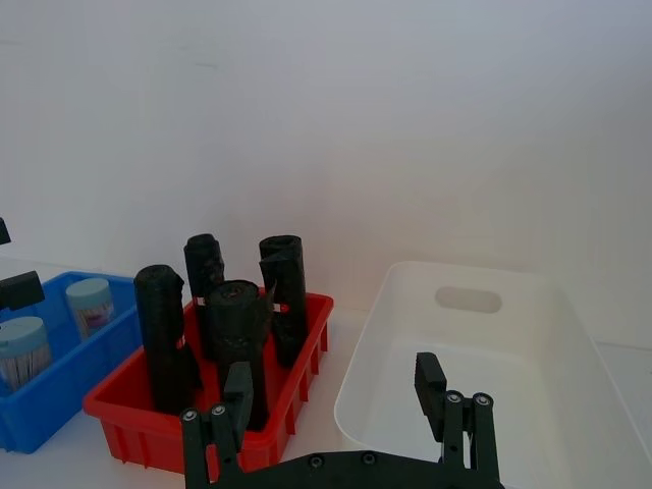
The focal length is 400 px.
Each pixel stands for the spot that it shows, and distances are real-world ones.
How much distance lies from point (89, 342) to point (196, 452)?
0.367 m

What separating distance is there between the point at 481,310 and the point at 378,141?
0.846 ft

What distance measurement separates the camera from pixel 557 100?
1.468 feet

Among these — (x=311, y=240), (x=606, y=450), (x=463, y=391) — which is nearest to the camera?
(x=606, y=450)

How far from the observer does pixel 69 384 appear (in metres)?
0.408

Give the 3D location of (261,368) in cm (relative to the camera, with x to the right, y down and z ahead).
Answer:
(-5.6, 11.1, 36.1)

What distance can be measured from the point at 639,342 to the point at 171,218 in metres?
0.703

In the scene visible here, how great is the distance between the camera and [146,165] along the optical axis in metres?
0.632

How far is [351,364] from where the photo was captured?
327 mm

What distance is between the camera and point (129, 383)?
15.38 inches

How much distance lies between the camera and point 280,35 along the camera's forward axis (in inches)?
19.82

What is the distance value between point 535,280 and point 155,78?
1.888 ft

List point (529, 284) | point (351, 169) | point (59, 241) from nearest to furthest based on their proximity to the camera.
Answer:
point (529, 284) → point (351, 169) → point (59, 241)

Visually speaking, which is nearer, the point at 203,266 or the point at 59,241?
the point at 203,266

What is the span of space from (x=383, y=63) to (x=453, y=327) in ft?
1.134

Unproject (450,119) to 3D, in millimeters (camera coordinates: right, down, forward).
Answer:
(154, -153, 487)

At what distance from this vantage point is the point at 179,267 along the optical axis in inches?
27.24

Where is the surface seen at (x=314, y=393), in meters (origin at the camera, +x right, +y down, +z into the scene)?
(-0.011, 0.169, 0.455)

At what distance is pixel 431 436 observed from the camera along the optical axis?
39.6cm

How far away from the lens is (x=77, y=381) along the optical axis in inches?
16.48

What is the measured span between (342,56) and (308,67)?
4.7 cm

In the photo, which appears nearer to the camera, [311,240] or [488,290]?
[488,290]

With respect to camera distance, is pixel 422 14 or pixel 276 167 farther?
pixel 276 167
